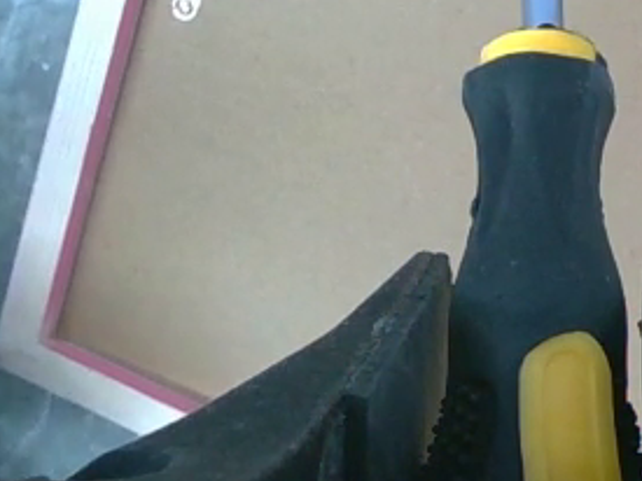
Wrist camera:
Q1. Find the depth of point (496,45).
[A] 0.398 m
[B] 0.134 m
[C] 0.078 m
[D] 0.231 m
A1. B

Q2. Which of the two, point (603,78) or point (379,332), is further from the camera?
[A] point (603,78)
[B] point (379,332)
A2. A

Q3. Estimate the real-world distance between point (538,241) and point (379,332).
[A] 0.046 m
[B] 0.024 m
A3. B

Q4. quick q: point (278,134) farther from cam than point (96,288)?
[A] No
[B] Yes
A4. A

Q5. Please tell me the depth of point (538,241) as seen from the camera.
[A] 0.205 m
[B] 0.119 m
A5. B

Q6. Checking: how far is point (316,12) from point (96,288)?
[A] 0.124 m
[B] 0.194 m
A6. A

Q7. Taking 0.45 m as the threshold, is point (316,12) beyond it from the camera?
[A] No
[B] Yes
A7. A

